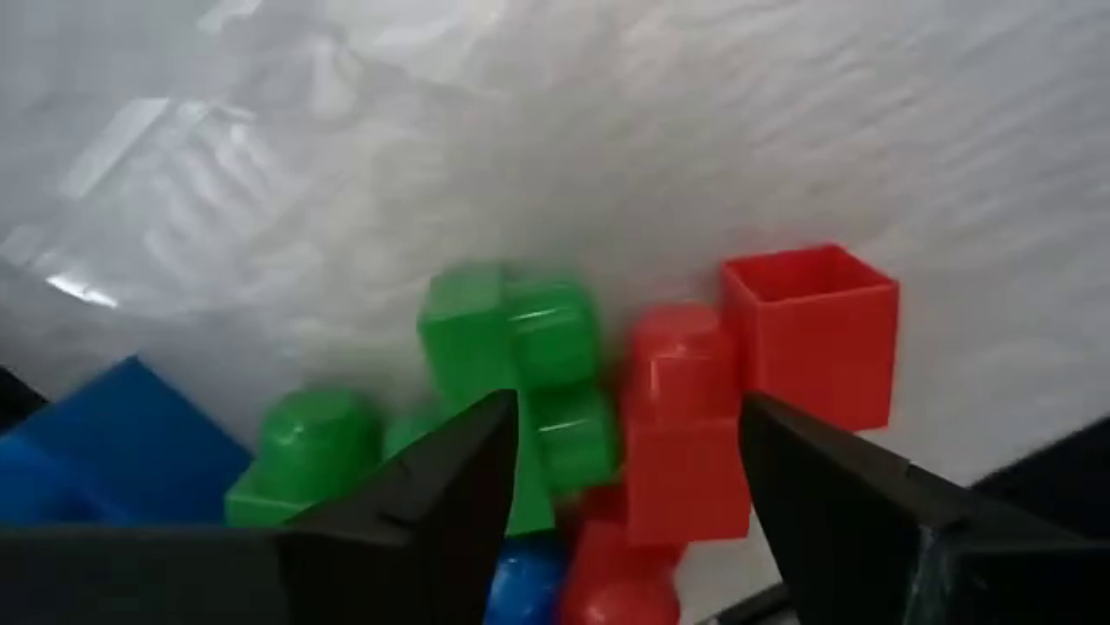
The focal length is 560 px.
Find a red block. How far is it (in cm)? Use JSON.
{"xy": [680, 393], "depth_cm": 13.8}
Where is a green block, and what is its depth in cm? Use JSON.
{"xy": [321, 431], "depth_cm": 14.9}
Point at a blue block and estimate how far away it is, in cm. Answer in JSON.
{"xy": [117, 459], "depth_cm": 14.5}
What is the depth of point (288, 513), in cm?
14.2
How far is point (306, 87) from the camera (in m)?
0.134
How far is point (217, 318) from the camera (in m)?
0.160
